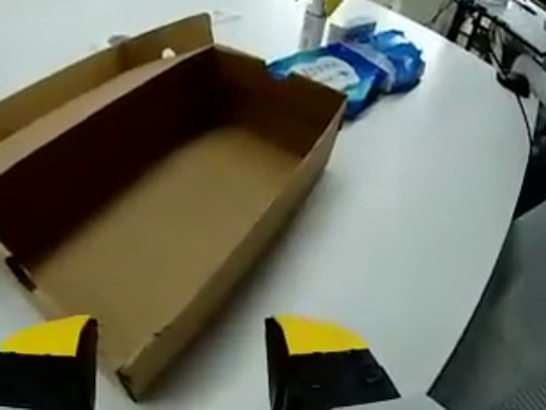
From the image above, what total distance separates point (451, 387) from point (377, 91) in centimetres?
40.3

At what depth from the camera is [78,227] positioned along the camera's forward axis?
28.5 cm

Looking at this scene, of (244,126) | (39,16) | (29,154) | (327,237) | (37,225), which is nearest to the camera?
(29,154)

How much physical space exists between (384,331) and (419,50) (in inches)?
18.16

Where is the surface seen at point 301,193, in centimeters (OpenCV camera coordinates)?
(2.5, -1.0, 32.4)

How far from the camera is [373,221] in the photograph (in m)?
0.363

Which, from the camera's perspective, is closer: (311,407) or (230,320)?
(311,407)

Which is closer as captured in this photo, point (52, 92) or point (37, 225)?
point (37, 225)

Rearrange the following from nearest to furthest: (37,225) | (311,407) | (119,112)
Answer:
(311,407) < (37,225) < (119,112)

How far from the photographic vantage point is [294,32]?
63.0 cm

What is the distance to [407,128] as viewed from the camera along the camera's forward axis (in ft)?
1.594

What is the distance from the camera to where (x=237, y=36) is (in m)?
0.579

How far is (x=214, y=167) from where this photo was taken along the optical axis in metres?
0.365

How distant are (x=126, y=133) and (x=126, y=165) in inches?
1.37

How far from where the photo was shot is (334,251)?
0.330 m

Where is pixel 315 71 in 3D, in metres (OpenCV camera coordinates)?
(0.061, -0.173, 0.474)

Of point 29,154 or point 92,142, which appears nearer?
point 29,154

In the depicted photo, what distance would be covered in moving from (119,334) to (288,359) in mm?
191

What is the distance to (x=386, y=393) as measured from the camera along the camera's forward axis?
7.6cm

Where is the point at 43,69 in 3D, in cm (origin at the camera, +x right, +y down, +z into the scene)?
(-32.0, -18.9, 43.0)

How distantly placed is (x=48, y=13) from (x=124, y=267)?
0.599m

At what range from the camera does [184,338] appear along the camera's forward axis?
0.223m

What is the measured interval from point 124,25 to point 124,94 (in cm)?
37.5
